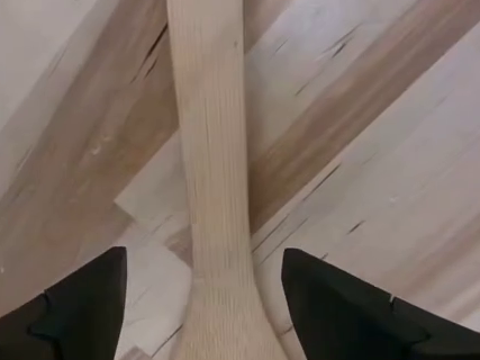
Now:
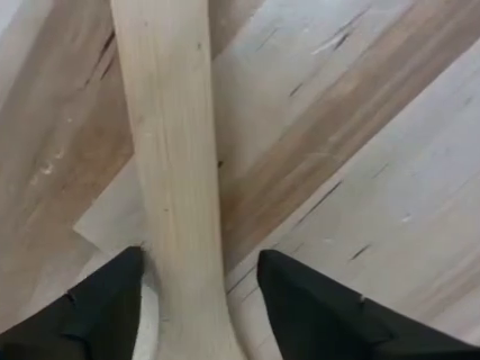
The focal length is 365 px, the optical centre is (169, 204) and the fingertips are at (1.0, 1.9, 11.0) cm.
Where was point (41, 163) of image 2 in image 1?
[91, 145]
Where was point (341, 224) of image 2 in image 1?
[338, 203]
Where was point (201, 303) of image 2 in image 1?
[229, 262]
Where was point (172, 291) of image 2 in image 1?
[204, 252]
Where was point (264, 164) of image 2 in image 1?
[275, 151]
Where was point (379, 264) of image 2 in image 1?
[372, 238]
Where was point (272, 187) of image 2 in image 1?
[282, 169]
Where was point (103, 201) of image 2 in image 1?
[141, 179]
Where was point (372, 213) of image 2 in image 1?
[363, 195]
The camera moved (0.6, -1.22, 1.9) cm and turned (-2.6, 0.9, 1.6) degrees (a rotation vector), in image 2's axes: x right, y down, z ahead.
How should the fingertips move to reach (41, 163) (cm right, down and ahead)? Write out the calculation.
In image 1: (91, 145)
Lens distortion: small
With the camera's turn undone = (91, 145) rotated by (2.6, -0.9, -1.6) degrees = (82, 130)
Parallax in x = 82 - 41 = 41 px
Pixels from centre = 82 - 169 = -87 px
Depth = (focal length * move right - pixels from centre * move ahead) / parallax = (365 * 0.6 - (-87) * 1.9) / 41 = (219 - (-165.3)) / 41 = 384.3 / 41 = 9.4 cm
Right of the camera = (x - centre x) * depth / focal length = (41 - 169) * 9.4 / 365 = -3.3 cm
Down from the camera = (y - centre y) * depth / focal length = (163 - 204) * 9.4 / 365 = -1.1 cm
Offset = (right, down, depth) - fingertips = (-3.3, -1.1, 9.4) - (1.0, 1.9, 11.0) = (-4.3, -3.0, -1.6) cm
Between the fingers? no
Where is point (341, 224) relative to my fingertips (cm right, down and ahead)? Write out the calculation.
In image 1: (338, 203)
Lens distortion: small
With the camera's turn undone = (338, 203) rotated by (2.6, -0.9, -1.6) degrees = (331, 182)
Parallax in y = 182 - 224 = -42 px
Pixels from centre = 182 - 204 = -22 px
Depth = (focal length * move down - pixels from centre * move ahead) / parallax = (365 * (-1.22) - (-22) * 1.9) / (-42) = (-445.3 - (-41.8)) / (-42) = -403.5 / (-42) = 9.6 cm
Right of the camera = (x - centre x) * depth / focal length = (341 - 169) * 9.6 / 365 = 4.5 cm
Down from the camera = (y - centre y) * depth / focal length = (224 - 204) * 9.6 / 365 = 0.5 cm
Offset = (right, down, depth) - fingertips = (4.5, 0.5, 9.6) - (1.0, 1.9, 11.0) = (3.5, -1.4, -1.4) cm
Between the fingers? maybe
